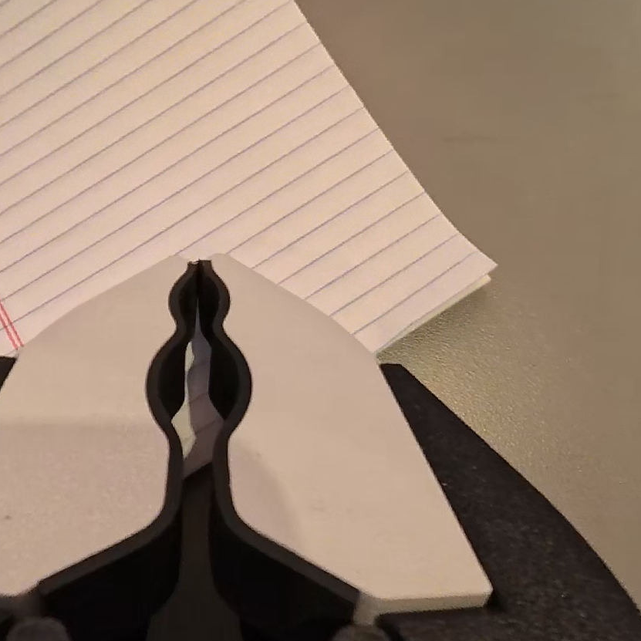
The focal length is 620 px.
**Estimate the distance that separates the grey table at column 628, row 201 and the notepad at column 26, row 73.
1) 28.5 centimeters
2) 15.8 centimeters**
2

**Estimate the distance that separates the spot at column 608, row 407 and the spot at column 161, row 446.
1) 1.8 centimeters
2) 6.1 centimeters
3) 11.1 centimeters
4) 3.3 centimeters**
3

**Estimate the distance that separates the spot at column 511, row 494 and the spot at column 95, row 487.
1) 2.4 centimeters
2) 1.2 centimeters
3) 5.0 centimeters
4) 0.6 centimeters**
3

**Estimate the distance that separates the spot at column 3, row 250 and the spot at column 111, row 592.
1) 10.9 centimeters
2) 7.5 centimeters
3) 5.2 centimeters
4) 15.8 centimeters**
1

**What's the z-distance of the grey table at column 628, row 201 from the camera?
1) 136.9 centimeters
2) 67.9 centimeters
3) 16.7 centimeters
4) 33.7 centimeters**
3

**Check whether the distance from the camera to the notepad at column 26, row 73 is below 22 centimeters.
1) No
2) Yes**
2

